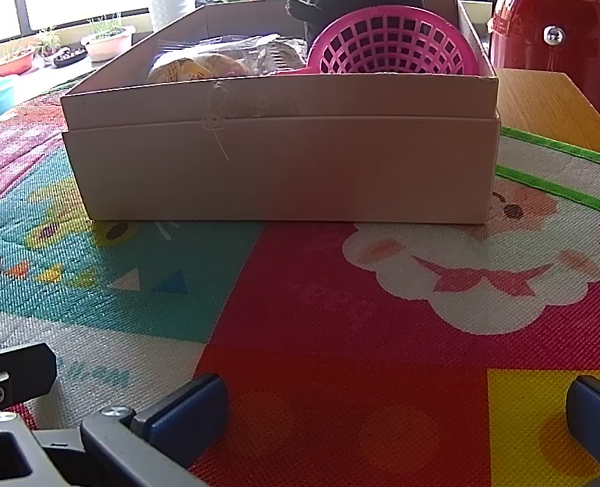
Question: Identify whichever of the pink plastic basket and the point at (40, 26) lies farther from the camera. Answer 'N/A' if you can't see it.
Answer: the point at (40, 26)

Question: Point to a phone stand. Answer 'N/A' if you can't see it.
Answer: N/A

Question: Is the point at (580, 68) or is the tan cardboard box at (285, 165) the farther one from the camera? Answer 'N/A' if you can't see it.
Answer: the point at (580, 68)

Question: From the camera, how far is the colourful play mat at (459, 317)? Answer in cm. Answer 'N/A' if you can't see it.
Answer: approx. 17.4 centimeters

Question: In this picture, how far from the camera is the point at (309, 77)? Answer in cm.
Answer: approx. 19.2 centimeters

